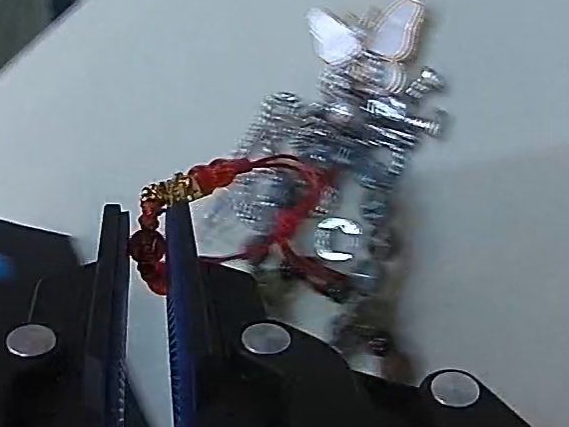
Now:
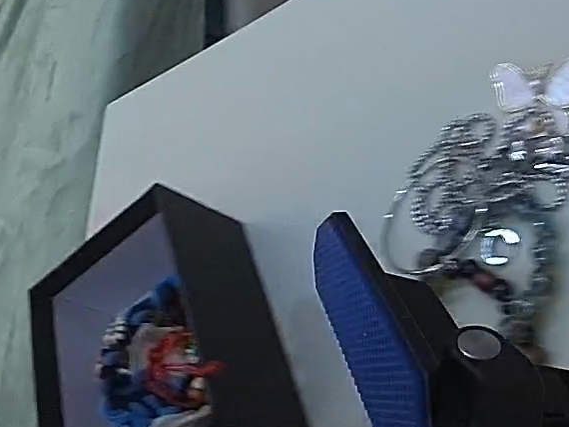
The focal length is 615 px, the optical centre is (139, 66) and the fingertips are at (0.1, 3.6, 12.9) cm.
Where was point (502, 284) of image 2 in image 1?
[341, 282]
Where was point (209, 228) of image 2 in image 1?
[25, 249]
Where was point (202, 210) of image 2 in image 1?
[16, 230]
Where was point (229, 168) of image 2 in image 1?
[53, 177]
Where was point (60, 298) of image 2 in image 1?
out of view
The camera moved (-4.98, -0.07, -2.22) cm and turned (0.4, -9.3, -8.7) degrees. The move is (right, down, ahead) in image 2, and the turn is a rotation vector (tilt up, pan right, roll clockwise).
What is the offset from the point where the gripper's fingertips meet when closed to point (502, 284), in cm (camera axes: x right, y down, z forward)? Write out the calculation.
Match in image 1: (341, 282)
Lens distortion: too large to triangulate
Depth by eye ≈ 17.6 cm
Right of the camera ≈ 12.6 cm
Down from the camera ≈ 7.5 cm
Offset = (right, down, depth) - fingertips = (12.6, 7.5, 17.6) - (0.1, 3.6, 12.9) = (12.5, 3.9, 4.7) cm
Would closing now pinch that exact spot? no
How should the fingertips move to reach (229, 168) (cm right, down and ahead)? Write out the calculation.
Match in image 1: (53, 177)
Lens distortion: small
Corrected for the turn = (53, 177) rotated by (-0.4, 9.3, 8.7) degrees = (137, 174)
Disparity in x = 137 - 229 = -92 px
Pixels from centre = 137 - 139 = -2 px
Depth = (focal length · move right - pixels from centre · move ahead) / disparity = (615 · (-4.98) - (-2) · (-2.22)) / (-92) = (-3062.7 - 4.44) / (-92) = -3067.14 / (-92) = 33.3 cm
Right of the camera = (x - centre x) · depth / focal length = (229 - 139) · 33.3 / 615 = 4.9 cm
Down from the camera = (y - centre y) · depth / focal length = (168 - 66) · 33.3 / 615 = 5.5 cm
Offset = (right, down, depth) - fingertips = (4.9, 5.5, 33.3) - (0.1, 3.6, 12.9) = (4.8, 1.9, 20.4) cm
Would closing now pinch that exact spot? no
